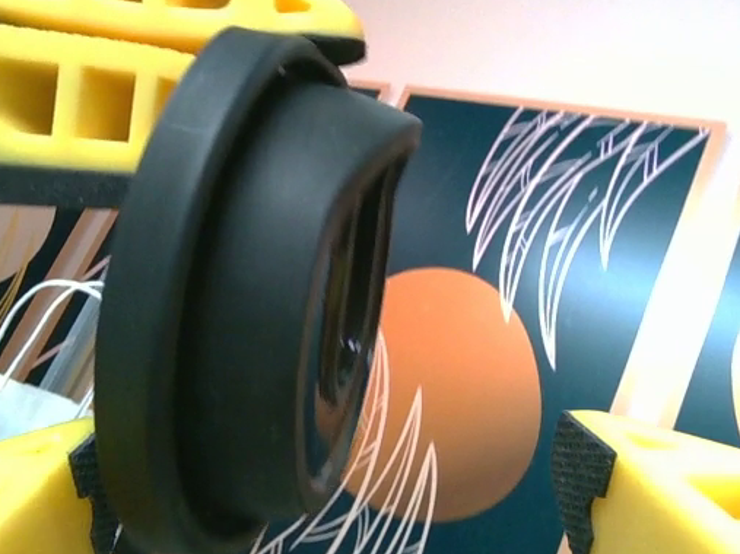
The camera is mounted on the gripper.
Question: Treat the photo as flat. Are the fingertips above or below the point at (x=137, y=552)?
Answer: above

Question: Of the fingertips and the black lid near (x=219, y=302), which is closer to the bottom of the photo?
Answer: the fingertips

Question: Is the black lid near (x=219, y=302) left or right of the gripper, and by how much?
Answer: 1.5cm left

